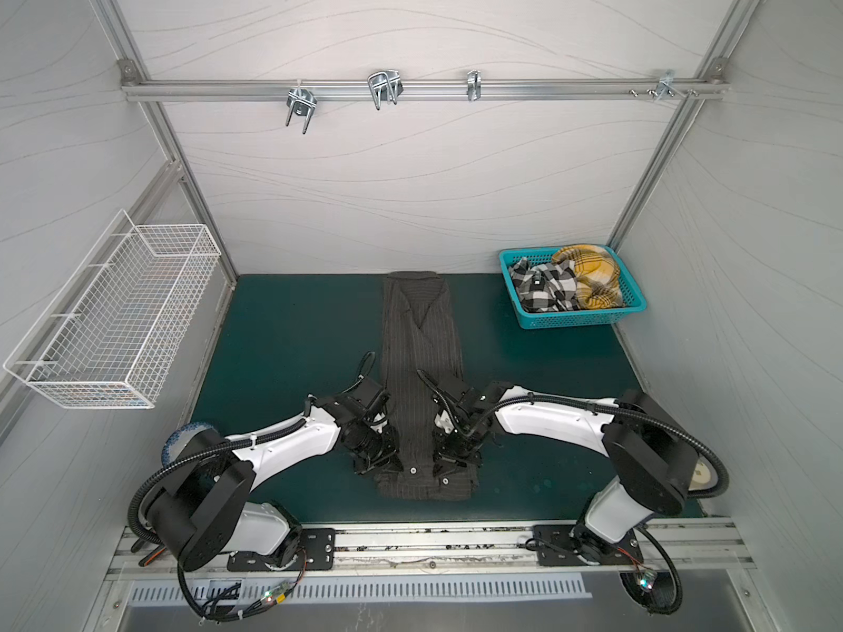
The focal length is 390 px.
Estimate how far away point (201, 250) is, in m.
0.755
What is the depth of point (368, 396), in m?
0.708
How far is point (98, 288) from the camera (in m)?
0.681
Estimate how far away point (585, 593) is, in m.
0.711
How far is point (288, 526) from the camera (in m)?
0.644
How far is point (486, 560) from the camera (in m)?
0.742
